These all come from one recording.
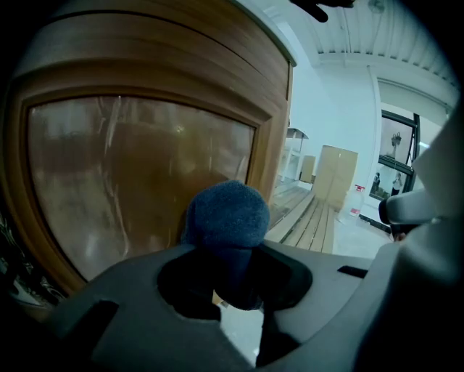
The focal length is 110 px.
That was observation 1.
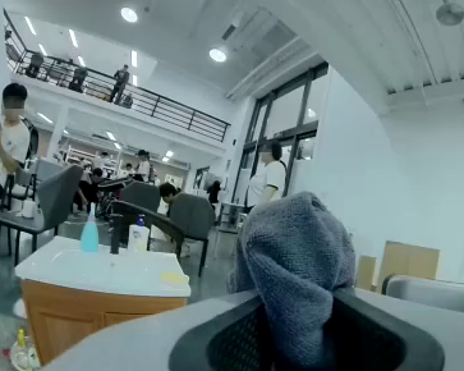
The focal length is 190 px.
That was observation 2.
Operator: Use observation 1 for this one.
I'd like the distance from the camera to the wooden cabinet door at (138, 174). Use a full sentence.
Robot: The wooden cabinet door at (138, 174) lies at roughly 0.052m from the camera.
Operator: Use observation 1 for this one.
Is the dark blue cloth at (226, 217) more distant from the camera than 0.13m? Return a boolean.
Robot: False
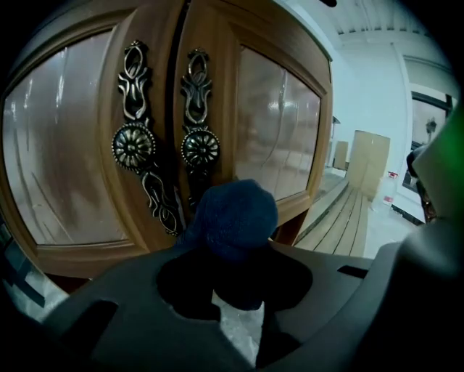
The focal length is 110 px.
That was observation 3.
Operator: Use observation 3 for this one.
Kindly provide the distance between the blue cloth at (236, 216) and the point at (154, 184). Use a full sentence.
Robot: A string stretched from the blue cloth at (236, 216) to the point at (154, 184) would measure 0.063m.
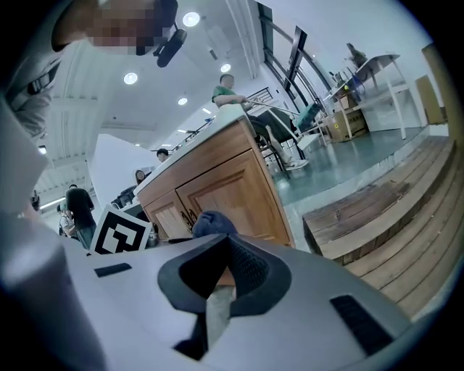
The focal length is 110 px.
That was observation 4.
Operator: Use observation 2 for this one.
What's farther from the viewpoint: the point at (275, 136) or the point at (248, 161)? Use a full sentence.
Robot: In terms of distance to the camera, between the point at (275, 136) and the point at (248, 161) the larger belongs to the point at (248, 161).
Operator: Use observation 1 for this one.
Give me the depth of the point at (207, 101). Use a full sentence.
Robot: Judging by eye, the point at (207, 101) is 0.061m from the camera.
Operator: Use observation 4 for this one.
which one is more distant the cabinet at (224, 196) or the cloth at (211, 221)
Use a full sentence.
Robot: Between the cabinet at (224, 196) and the cloth at (211, 221), the more distant from the lens is the cabinet.
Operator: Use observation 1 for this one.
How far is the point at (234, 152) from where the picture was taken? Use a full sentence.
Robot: The camera is separated from the point at (234, 152) by 0.095m.
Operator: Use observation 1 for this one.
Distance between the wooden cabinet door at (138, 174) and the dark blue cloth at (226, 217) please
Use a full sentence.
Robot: The distance from the wooden cabinet door at (138, 174) to the dark blue cloth at (226, 217) is 0.062m.
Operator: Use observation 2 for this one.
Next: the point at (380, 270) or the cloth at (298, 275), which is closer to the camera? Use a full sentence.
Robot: When the point at (380, 270) and the cloth at (298, 275) are compared by distance to the camera, the closer is the cloth at (298, 275).
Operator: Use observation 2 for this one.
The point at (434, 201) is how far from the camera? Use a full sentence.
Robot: The distance between the lens and the point at (434, 201) is 1.230m.
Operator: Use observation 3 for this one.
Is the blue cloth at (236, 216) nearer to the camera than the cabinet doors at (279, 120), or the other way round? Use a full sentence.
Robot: Comparing the cabinet doors at (279, 120) and the blue cloth at (236, 216), the smaller distance from the camera belongs to the blue cloth.
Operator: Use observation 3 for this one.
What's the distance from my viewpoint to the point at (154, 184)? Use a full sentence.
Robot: The point at (154, 184) has a depth from the camera of 0.064m.
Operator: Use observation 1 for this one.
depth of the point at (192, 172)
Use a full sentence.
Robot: Relative to the camera, the point at (192, 172) sits at a depth of 0.075m.
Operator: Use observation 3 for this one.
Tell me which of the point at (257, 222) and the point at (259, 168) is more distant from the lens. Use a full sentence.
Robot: Ranking the point at (257, 222) and the point at (259, 168) by depth, the farther comes out as the point at (259, 168).
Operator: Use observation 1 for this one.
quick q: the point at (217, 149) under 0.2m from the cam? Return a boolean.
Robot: True
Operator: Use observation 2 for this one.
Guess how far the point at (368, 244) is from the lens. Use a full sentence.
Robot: The distance from the camera to the point at (368, 244) is 1.854m.
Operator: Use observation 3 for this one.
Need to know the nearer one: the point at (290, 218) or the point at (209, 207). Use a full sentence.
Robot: Weighing the point at (290, 218) against the point at (209, 207) for camera distance, the nearer is the point at (209, 207).
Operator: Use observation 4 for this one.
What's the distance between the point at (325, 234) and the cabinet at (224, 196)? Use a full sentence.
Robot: The real-world distance between the point at (325, 234) and the cabinet at (224, 196) is approximately 0.508m.
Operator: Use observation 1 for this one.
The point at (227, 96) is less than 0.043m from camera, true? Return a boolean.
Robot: False
